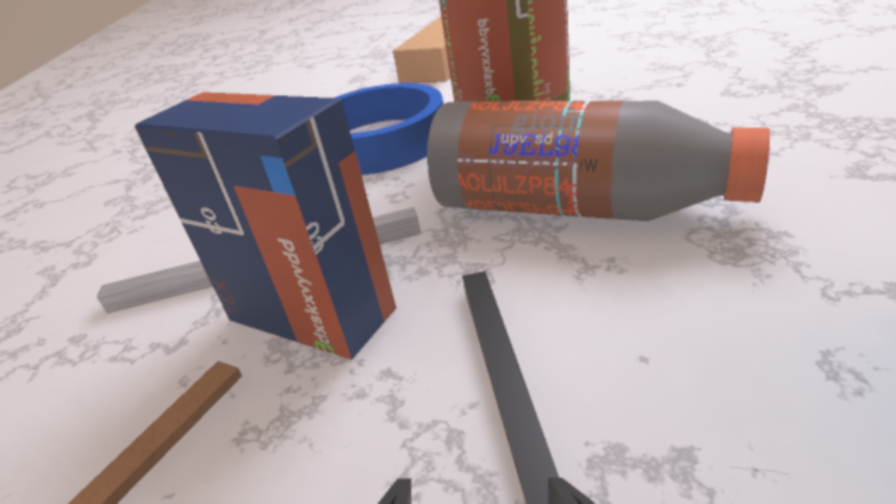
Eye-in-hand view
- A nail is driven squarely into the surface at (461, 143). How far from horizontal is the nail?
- approximately 39 degrees
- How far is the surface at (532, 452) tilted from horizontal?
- approximately 0 degrees
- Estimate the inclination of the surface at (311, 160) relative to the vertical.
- approximately 0 degrees
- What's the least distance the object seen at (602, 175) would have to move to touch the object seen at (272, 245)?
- approximately 60 millimetres
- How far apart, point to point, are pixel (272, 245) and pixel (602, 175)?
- approximately 131 millimetres
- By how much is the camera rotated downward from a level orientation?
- approximately 34 degrees
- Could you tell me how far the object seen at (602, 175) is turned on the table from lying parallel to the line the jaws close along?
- approximately 23 degrees
